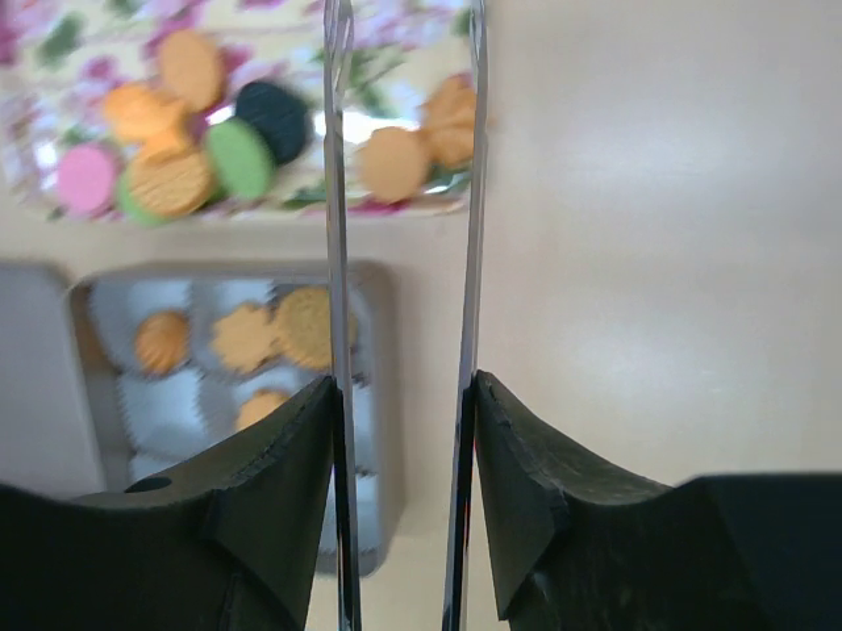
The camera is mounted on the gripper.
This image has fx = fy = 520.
The lateral correction needed for the round orange cookie at pixel (392, 158) is to the left.
The horizontal offset in the image from the tool tip to the floral tray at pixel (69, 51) is 206 millimeters to the left.
To be level with the round orange cookie at pixel (392, 158), the gripper must still advance 162 millimeters.
Along the tool axis, the floral tray sits beyond the tool tip by 241 millimeters.
